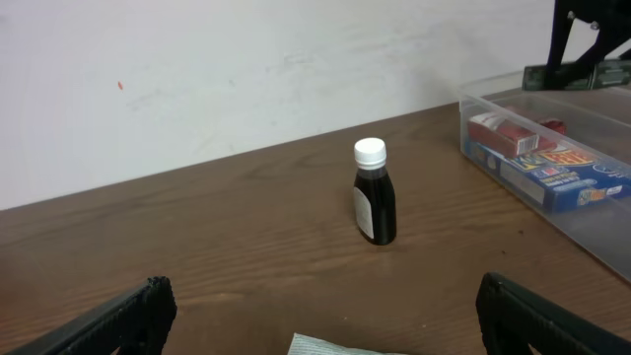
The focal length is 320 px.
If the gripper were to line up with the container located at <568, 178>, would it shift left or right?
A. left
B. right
B.

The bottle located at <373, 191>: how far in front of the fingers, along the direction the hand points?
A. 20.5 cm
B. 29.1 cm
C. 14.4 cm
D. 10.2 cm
A.

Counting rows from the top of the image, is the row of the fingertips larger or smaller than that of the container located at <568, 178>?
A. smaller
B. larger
B.

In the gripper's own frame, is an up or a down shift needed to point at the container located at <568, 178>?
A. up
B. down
B.

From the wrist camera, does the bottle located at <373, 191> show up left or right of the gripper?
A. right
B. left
A.

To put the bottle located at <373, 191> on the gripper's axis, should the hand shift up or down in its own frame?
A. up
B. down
B.

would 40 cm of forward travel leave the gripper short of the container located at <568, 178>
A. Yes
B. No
B.

